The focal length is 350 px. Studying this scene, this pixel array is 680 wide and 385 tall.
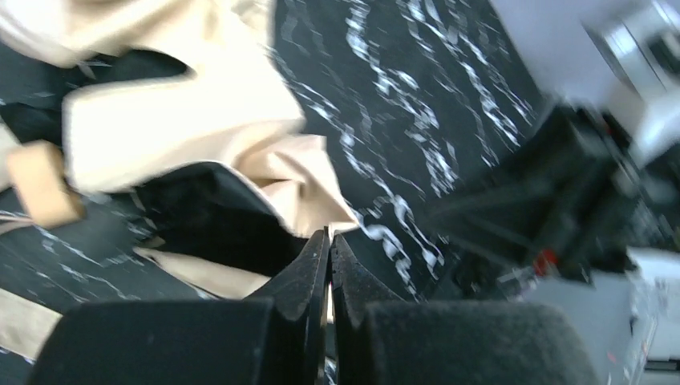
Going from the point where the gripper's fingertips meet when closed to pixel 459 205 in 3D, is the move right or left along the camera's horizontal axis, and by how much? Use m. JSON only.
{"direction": "right", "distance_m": 0.089}

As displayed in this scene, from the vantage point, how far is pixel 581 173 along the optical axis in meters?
0.19

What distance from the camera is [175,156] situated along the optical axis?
19.2 cm

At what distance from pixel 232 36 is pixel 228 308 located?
0.23m

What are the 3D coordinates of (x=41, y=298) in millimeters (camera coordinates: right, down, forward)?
(-202, 71, 237)

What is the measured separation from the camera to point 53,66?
0.24 meters

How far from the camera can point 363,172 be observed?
0.37 meters

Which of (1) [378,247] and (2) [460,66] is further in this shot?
(2) [460,66]

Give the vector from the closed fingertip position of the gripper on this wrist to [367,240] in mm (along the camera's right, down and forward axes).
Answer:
(39, 30, 224)

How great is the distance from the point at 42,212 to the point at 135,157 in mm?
96

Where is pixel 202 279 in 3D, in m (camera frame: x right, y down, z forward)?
(-0.098, 0.062, 0.258)

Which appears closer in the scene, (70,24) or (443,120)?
(70,24)

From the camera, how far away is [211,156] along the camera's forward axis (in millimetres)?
204

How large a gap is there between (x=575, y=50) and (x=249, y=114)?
526mm

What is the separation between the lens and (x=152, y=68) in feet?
0.66

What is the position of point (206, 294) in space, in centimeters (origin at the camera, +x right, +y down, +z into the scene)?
(-10.7, 8.3, 29.0)

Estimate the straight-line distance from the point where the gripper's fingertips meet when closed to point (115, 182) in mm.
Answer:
120

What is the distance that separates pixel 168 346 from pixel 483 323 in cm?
2.9

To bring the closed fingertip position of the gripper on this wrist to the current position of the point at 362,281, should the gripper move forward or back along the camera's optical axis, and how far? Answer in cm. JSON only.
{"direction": "back", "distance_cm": 6.0}

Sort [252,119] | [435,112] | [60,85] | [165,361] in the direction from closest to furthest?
1. [165,361]
2. [252,119]
3. [60,85]
4. [435,112]

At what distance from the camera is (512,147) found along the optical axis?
0.51 m

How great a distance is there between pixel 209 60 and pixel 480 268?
401 millimetres

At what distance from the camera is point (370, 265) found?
374mm

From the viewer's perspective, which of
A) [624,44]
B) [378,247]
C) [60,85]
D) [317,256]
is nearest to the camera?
[317,256]

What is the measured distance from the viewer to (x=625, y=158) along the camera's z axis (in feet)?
0.60

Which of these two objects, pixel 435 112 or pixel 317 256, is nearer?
pixel 317 256

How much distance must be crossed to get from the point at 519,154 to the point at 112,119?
24.4 cm
